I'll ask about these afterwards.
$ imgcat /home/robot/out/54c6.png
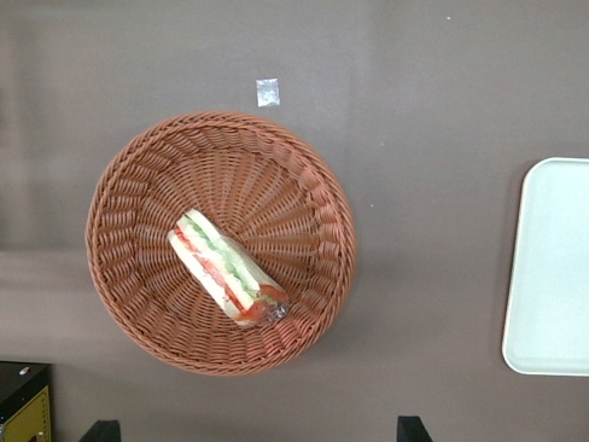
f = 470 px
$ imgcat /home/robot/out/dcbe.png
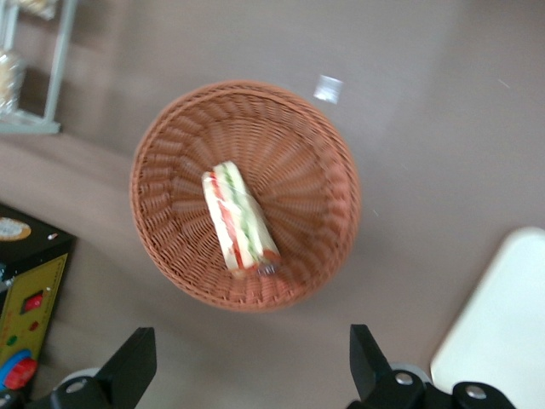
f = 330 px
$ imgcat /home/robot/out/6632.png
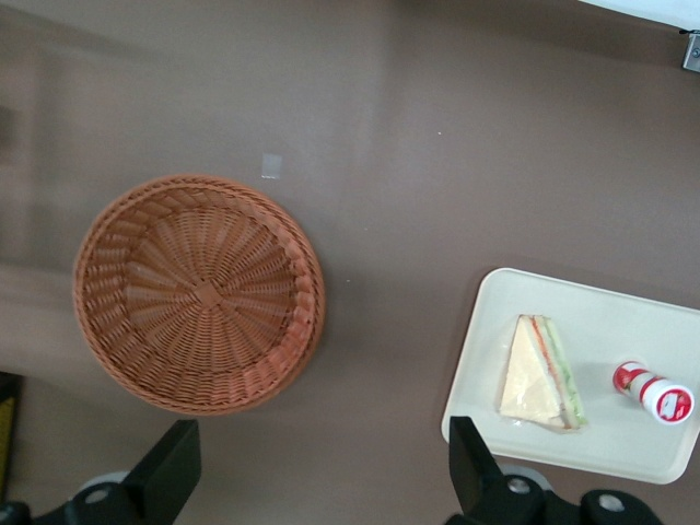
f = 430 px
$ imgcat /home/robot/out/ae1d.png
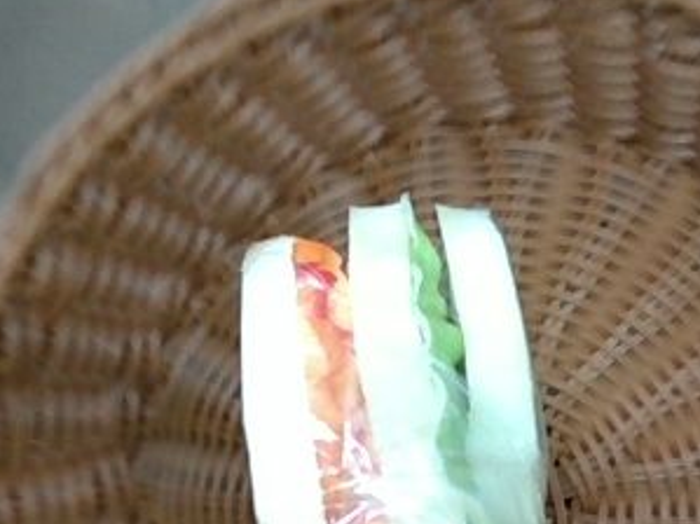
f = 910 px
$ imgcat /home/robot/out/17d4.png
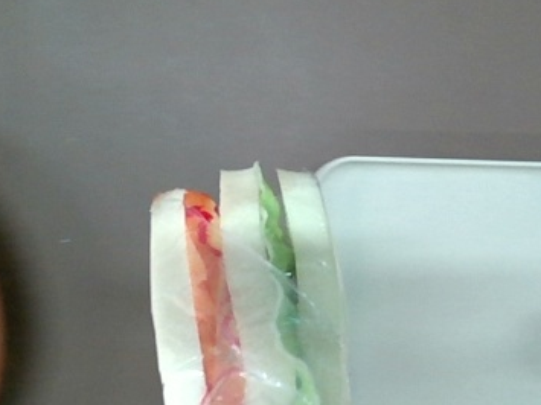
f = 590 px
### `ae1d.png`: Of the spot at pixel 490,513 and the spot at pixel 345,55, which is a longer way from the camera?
The spot at pixel 345,55 is the more distant one.

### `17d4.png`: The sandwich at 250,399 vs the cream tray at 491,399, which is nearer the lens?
I'd say the sandwich.

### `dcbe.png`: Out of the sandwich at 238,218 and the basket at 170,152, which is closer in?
Going with the sandwich.

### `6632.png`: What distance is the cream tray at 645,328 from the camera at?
0.591 m, roughly.

